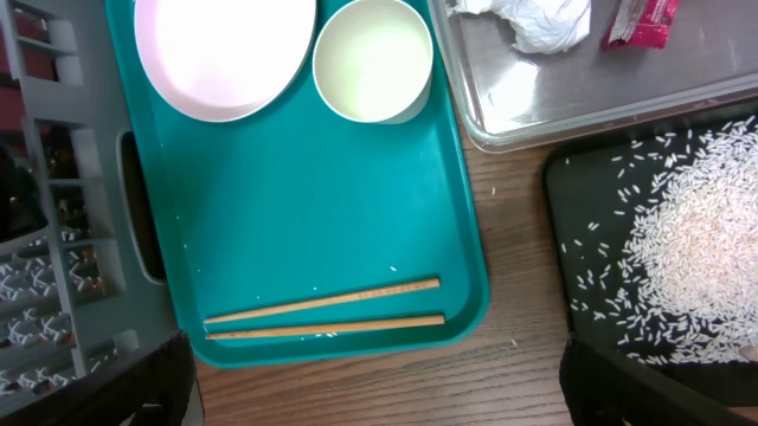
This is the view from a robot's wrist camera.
Where, right or left, would the red wrapper be in a left-right mirrored copy of the picture?
Answer: Left.
Pushing the red wrapper from its left side in the image, would it travel toward the edge or the middle of the photo?
Answer: The edge.
